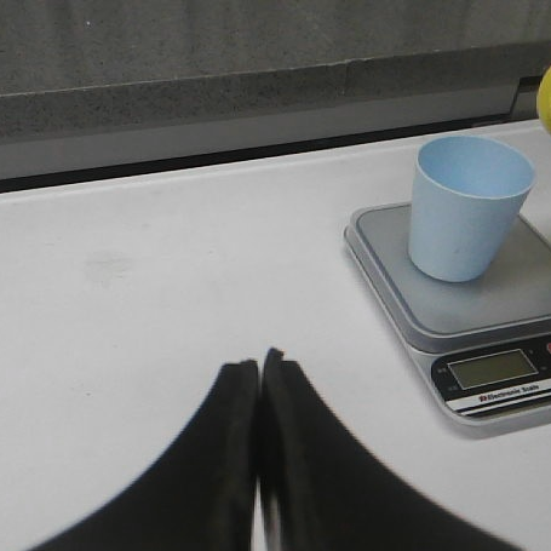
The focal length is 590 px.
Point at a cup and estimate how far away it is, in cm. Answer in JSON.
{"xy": [474, 181], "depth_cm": 42.6}
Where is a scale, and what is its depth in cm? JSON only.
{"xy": [509, 344], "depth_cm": 40.6}
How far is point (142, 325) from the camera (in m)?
0.441
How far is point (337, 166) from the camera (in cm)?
61.1
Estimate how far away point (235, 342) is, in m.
0.429
